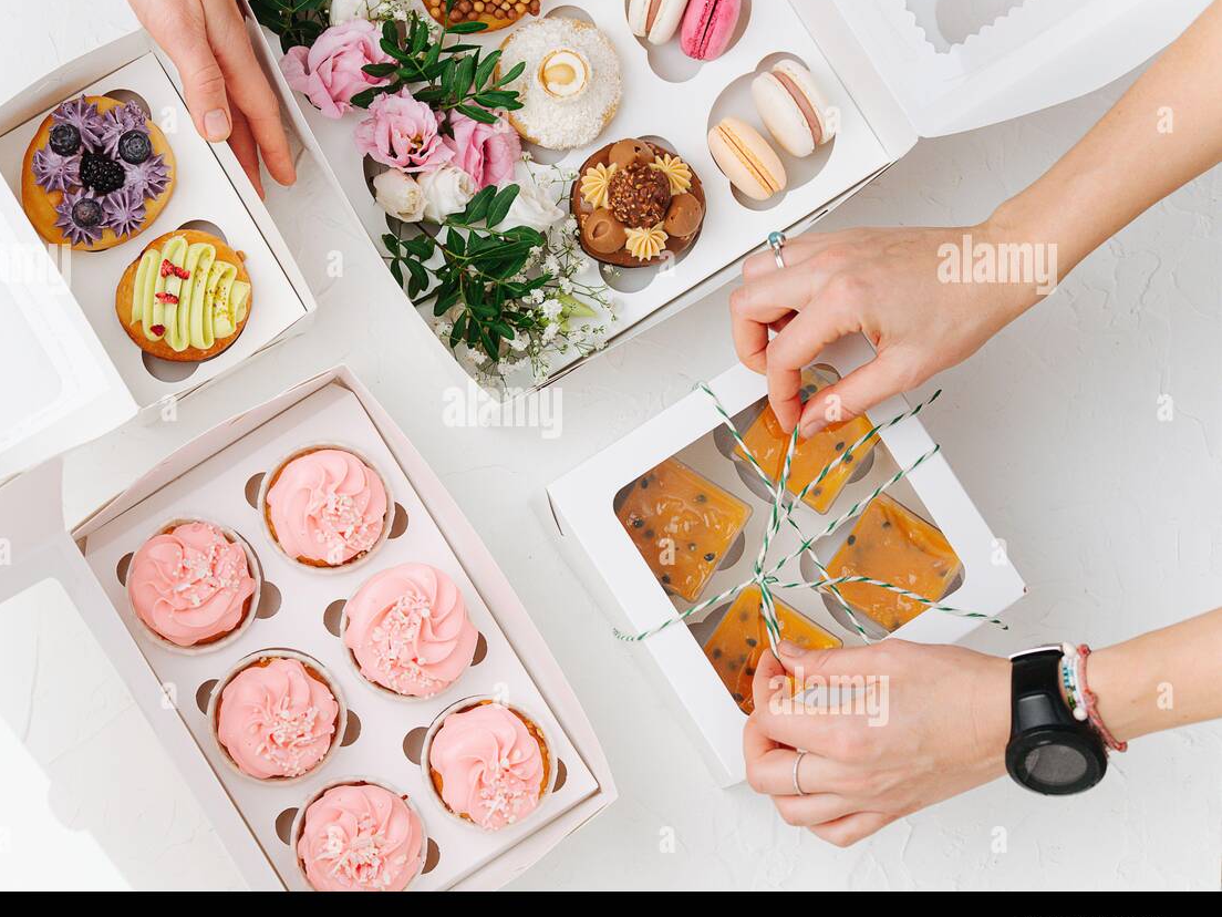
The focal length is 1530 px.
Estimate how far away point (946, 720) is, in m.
0.649
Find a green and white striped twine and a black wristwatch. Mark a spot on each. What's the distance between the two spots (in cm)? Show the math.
Green and white striped twine: at (805, 545), depth: about 70.1 cm
Black wristwatch: at (1049, 730), depth: about 63.2 cm
Offset in the image plane: about 11.3 cm
Depth offset = 70.1 - 63.2 = 6.9 cm
Straight-line distance = sqrt(offset in the image plane^2 + depth offset^2) = sqrt(11.3^2 + 6.9^2) = 13.2 cm
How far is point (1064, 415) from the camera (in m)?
0.835
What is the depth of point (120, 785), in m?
0.780
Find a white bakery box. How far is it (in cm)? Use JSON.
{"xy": [282, 622], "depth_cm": 76.7}
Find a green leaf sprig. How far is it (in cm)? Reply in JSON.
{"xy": [473, 270], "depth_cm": 76.4}
